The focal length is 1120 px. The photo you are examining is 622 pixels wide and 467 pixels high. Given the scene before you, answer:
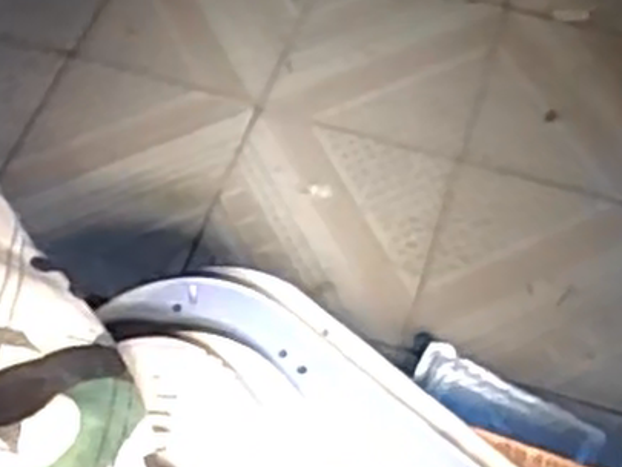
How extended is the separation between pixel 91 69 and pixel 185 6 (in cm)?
16.0

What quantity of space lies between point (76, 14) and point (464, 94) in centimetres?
55.5

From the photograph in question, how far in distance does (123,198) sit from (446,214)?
42.0 centimetres

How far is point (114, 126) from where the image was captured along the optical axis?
1513 millimetres

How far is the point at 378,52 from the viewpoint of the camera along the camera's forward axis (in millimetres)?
1548

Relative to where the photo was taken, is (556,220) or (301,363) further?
(556,220)

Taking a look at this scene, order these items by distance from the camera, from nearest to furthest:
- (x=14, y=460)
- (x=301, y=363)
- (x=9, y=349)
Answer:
(x=14, y=460) → (x=9, y=349) → (x=301, y=363)

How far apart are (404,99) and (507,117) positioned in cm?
14.3

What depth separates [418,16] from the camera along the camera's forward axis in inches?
61.86

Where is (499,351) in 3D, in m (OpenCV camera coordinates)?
(0.229, 0.141, 1.363)

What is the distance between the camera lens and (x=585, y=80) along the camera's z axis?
5.012 ft

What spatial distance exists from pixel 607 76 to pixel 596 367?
0.43 m

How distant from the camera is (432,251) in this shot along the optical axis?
1413 millimetres

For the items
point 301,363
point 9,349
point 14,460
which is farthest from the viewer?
point 301,363

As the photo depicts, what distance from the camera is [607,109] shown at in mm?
1505

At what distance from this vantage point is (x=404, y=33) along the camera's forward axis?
1.56 meters

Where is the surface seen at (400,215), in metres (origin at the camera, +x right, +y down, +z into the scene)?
(0.115, -0.024, 1.440)

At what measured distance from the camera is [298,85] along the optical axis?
1.54 meters

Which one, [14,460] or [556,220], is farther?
[556,220]

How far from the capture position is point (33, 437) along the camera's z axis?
0.957 feet

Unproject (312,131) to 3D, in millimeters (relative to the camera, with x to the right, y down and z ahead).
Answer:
(2, -138, 1499)

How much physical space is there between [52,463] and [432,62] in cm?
131.2
